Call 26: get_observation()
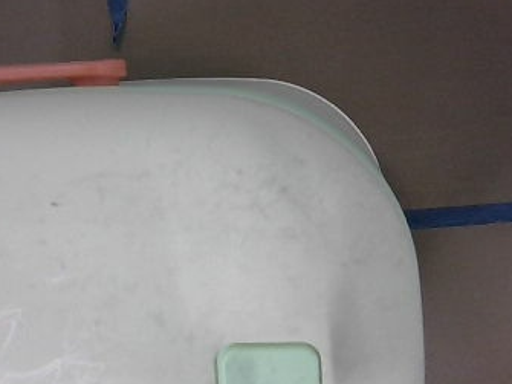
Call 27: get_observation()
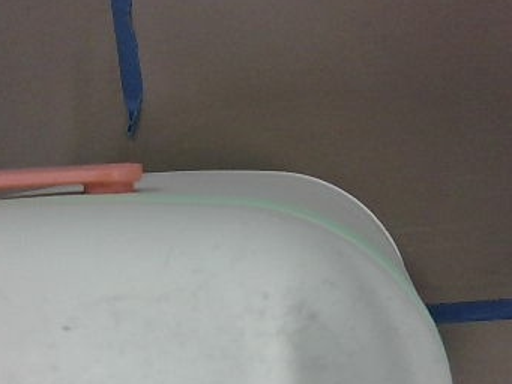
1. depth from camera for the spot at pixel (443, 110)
31.7 centimeters
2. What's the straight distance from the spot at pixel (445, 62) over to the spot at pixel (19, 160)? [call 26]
22.2 centimeters
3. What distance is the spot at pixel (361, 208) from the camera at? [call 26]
17.3 centimeters
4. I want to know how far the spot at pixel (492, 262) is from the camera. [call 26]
34.8 centimeters
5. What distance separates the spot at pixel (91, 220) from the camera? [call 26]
17.2 centimeters
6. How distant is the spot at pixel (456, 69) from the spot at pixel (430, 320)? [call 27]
17.7 centimeters
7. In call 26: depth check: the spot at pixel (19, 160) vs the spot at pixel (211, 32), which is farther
the spot at pixel (211, 32)
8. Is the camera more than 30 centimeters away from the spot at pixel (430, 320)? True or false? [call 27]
false
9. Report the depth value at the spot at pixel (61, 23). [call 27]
33.8 centimeters
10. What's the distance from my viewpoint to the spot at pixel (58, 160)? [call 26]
17.3 centimeters
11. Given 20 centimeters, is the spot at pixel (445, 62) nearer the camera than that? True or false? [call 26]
false
